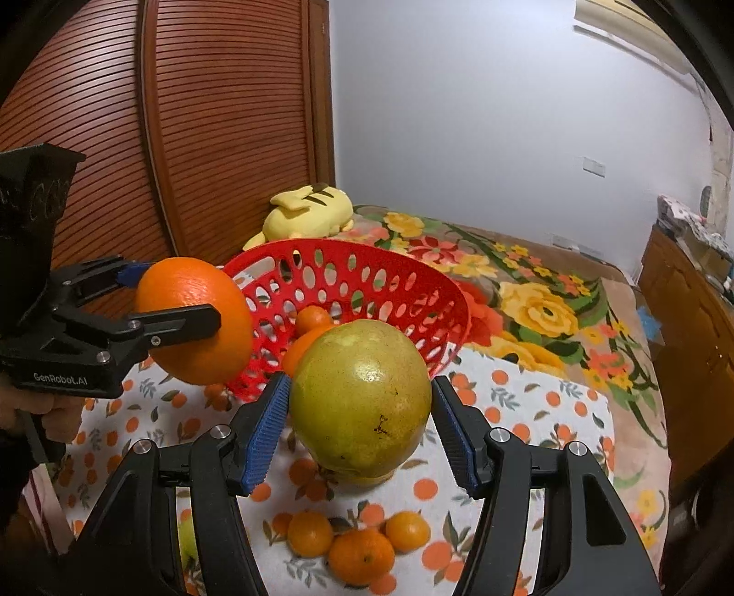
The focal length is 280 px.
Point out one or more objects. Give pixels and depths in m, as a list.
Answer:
- green citrus (363,399): 0.091 m

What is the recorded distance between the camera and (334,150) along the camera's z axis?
209.1cm

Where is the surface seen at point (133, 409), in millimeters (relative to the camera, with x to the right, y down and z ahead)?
(-275, 128, 243)

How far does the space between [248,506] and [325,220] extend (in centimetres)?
98.7

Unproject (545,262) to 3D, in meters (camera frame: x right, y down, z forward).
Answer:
(0.805, -0.180, 1.028)

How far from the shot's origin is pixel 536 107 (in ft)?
3.898

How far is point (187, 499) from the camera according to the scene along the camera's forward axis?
17.6 centimetres

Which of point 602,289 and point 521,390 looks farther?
point 602,289

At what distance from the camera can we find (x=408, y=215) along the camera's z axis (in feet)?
4.401

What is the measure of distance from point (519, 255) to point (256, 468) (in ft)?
4.136

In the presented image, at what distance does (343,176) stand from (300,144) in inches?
48.24

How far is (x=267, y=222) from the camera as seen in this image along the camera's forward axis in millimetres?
965

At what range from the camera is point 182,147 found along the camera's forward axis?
618 mm

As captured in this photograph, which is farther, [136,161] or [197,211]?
[197,211]

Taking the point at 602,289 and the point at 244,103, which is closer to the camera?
the point at 244,103

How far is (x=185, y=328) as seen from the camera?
0.407 ft

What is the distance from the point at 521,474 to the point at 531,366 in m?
0.696

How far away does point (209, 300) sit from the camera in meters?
0.145
